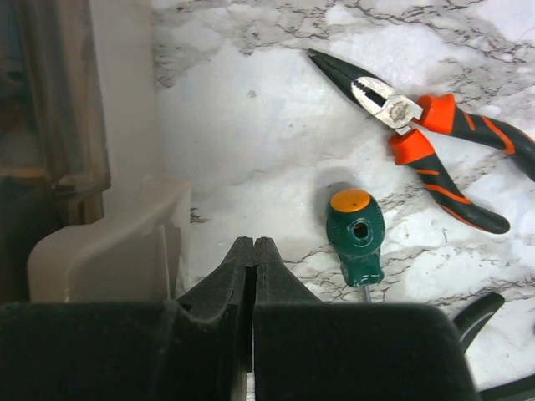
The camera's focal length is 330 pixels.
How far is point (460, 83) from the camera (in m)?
0.183
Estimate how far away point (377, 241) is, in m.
0.182
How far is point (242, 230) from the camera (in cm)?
21.0
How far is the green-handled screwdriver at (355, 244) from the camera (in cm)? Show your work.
Real size ≈ 2.7 cm
Endpoints: (331, 244), (380, 246)
Apparent size = √((380 - 331)² + (246 - 244)²) = 49 px
Depth = focal length × real size / apparent size = 330 × 2.7 / 49 = 18.2 cm
